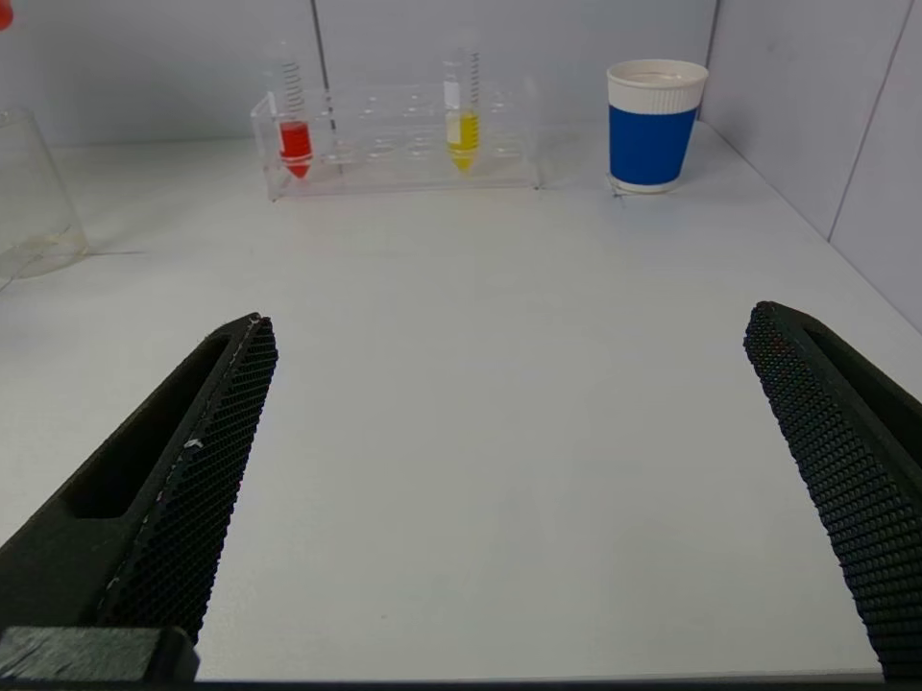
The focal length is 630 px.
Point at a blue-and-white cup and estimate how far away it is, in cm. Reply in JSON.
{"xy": [656, 87], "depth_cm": 46.3}
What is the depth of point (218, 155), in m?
0.649
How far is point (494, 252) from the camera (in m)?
0.455
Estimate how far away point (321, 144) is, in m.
0.605
